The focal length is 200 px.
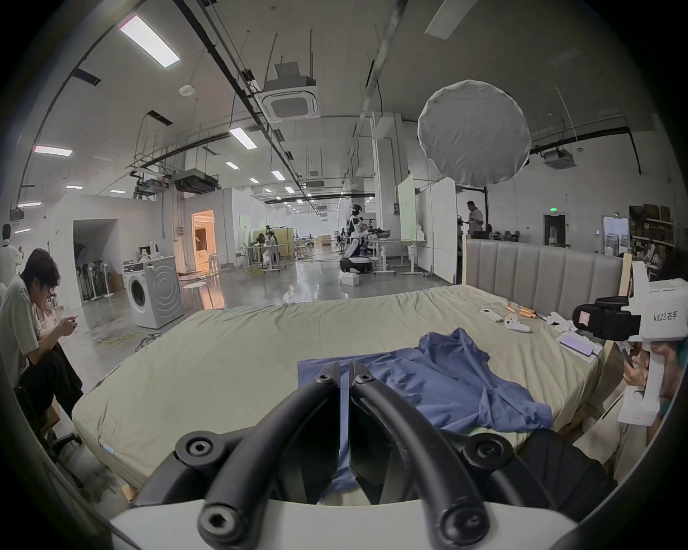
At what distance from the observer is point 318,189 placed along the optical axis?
766.9cm

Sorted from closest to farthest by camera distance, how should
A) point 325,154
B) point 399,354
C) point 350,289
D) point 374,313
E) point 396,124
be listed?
point 399,354
point 374,313
point 350,289
point 396,124
point 325,154

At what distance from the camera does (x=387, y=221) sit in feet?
20.166

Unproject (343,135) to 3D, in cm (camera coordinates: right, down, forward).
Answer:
(-5.0, -534.6, 661.1)

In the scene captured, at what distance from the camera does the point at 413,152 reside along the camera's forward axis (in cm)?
603.9

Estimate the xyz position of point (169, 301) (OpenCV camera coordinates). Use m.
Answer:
(-2.240, 0.326, 1.978)

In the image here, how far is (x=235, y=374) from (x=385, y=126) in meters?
5.243

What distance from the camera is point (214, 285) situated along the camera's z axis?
4.309 metres

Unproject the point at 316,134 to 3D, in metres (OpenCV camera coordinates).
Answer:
(-1.056, -5.365, 6.518)

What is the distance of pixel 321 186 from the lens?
7587mm

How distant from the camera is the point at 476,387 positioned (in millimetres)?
417

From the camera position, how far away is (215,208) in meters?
6.162

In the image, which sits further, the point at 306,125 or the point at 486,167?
the point at 306,125

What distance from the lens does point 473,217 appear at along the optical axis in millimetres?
4111

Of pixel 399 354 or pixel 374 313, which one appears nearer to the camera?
pixel 399 354

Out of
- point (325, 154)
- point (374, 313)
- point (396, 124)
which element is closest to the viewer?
point (374, 313)

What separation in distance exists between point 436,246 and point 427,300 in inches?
108.66

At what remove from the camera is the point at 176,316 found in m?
2.079

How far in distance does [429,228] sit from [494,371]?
375.4 centimetres

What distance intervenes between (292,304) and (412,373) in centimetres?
87.9

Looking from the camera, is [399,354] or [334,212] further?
[334,212]

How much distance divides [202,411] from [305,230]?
24.767 ft

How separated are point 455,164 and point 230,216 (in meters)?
7.047
